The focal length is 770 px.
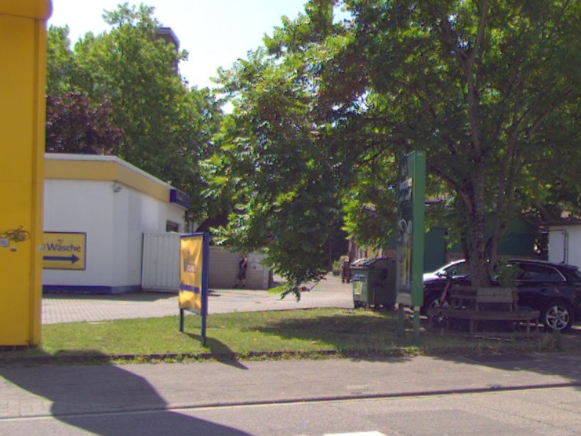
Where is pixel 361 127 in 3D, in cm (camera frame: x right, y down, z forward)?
(176, -210, 1893)

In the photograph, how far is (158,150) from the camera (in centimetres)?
4986

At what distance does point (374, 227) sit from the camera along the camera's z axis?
20981mm

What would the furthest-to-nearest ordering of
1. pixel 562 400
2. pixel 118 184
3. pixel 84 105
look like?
pixel 84 105 > pixel 118 184 > pixel 562 400

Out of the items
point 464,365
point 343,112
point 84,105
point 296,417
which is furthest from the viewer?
point 84,105

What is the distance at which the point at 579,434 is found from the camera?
6.68 metres

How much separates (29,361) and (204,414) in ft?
12.9

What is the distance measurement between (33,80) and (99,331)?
3.76m

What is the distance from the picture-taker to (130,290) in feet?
83.5

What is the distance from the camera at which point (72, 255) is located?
2681 centimetres

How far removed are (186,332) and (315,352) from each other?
87.3 inches

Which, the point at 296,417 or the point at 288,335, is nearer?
the point at 296,417

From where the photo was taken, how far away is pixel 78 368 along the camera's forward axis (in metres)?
10.2

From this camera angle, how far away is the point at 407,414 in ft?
25.1

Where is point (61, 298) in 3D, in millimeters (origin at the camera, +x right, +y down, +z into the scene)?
(-6189, 2153, 21820)

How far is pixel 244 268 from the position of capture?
129 feet

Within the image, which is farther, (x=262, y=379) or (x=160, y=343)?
(x=160, y=343)

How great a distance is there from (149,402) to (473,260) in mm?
9290

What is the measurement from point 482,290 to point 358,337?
3.57 m

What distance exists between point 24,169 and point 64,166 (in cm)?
1597

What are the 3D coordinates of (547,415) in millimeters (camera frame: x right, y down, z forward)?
(2630, 1932, 7541)

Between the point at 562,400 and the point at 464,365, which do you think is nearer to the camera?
the point at 562,400

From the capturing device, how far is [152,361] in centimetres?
1078
